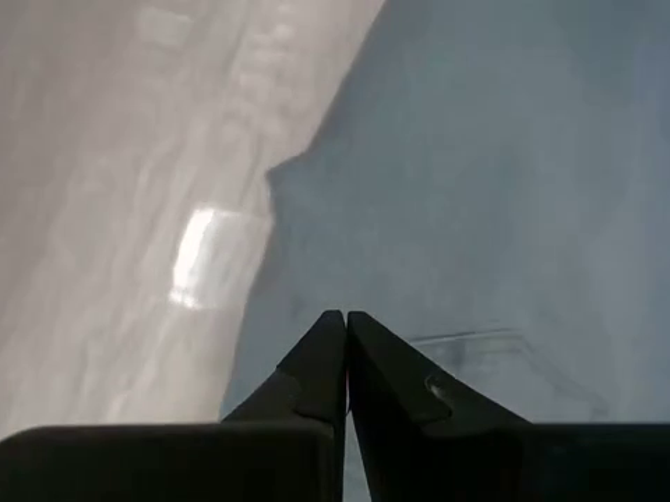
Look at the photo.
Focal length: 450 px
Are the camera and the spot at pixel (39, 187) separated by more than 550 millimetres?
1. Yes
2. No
2. No
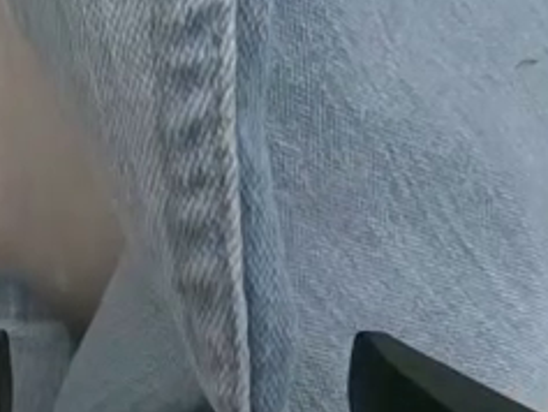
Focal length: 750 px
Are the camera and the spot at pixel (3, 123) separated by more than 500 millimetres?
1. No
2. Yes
1. No
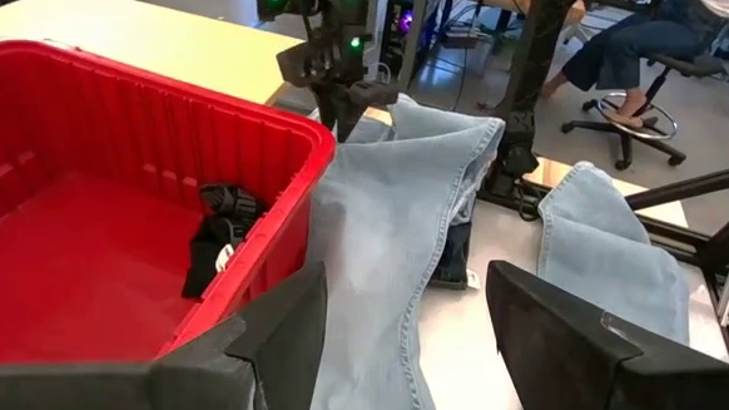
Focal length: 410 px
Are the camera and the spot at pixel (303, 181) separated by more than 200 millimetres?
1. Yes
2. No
1. Yes
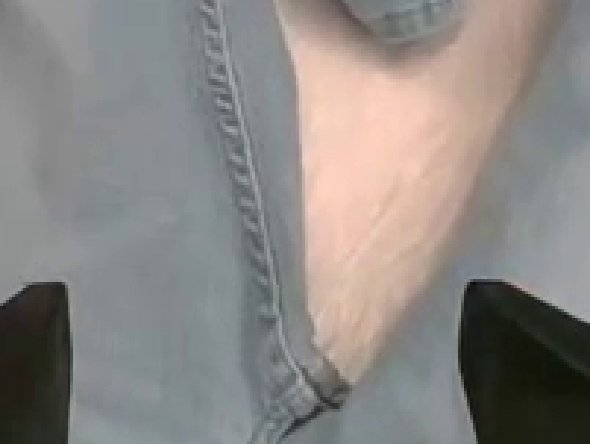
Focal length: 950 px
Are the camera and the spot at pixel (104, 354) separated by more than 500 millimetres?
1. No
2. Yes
1. No
